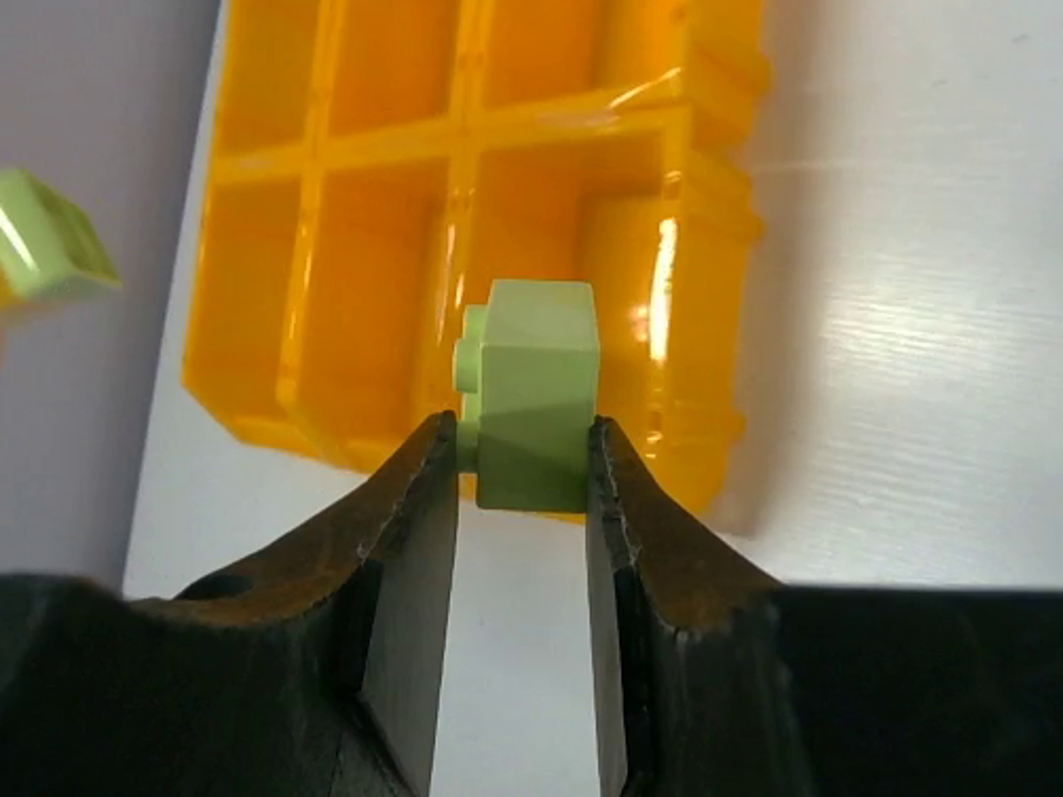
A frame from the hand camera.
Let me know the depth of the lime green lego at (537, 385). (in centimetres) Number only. 13.1
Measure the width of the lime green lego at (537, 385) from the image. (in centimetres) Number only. 2.2
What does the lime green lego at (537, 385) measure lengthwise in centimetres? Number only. 4.3
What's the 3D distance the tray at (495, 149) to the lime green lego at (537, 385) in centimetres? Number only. 26.7
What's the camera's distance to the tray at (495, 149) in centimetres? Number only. 38.1
